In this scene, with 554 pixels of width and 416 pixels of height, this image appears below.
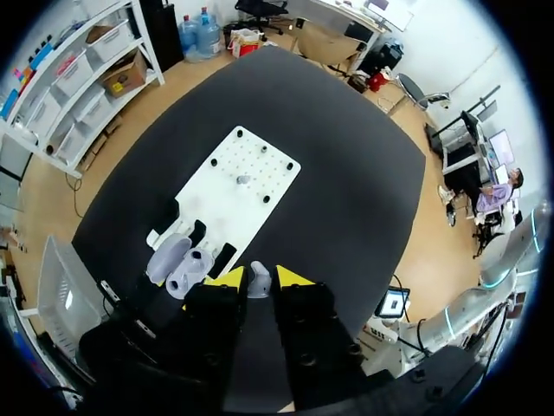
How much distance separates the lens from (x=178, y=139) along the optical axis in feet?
1.124

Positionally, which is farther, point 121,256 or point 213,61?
point 213,61

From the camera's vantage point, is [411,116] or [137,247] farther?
[411,116]

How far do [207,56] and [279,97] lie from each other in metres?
1.580

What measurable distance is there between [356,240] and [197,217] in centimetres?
31.2

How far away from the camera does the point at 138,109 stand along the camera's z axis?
114.0 cm

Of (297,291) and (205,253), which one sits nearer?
(297,291)

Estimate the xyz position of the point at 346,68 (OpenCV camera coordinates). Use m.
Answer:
(0.821, -1.370, 1.364)

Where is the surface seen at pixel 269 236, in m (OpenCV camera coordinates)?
(0.006, 0.060, 0.321)

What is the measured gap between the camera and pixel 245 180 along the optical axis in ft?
0.994

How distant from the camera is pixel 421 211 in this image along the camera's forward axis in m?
1.220

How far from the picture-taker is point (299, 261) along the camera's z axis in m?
0.318

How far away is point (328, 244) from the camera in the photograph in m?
0.331

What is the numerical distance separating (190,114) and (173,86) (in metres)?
1.360

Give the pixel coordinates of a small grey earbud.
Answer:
(259, 283)

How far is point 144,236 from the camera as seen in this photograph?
0.959ft

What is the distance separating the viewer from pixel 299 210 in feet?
1.111

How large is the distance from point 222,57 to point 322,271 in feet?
6.432
